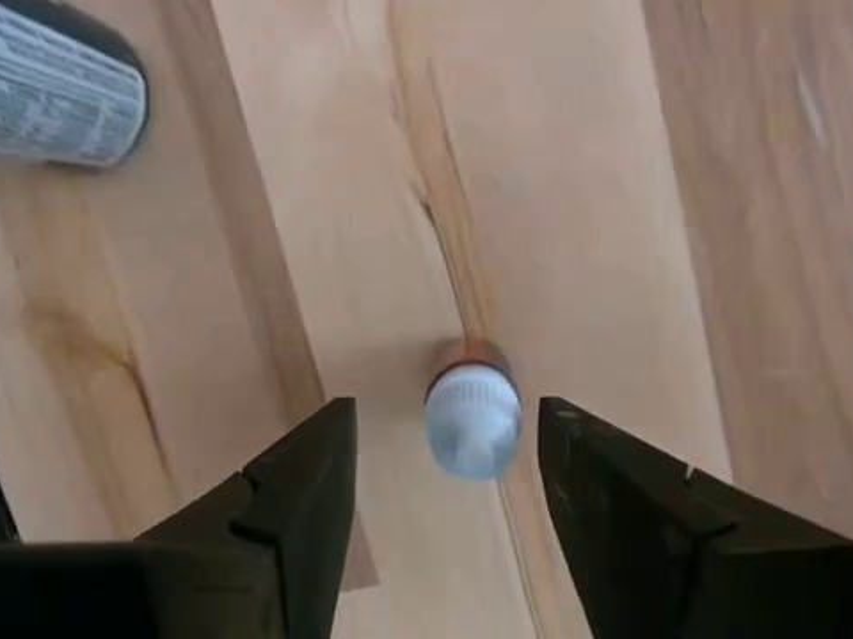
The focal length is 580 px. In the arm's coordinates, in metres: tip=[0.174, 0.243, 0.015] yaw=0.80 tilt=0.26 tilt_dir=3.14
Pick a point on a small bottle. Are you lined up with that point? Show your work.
Small bottle: pixel (473, 396)
Going straight down, the gripper lands at: (452, 419)
Gap right in the image ≈ 0.004 m
Gap up in the image ≈ 0.008 m
Image right, in the arm's axes = (cos(yaw), sin(yaw)) = (cos(0.80), sin(0.80)) = (0.697, 0.717)
Image up, in the arm's axes = (-sin(yaw), cos(yaw)) = (-0.717, 0.697)
Move = gap right * image right + gap up * image up = 0.004 * (0.697, 0.717) + 0.008 * (-0.717, 0.697) = (-0.003, 0.008) m
Target = tip + move = (0.174, 0.243) + (-0.003, 0.008) = (0.171, 0.251) m
Length of the move = sqrt((-0.003)^2 + 0.008^2) = 0.009 m
Lined up (within 0.02 m)? 0.009 < 0.02, so yes
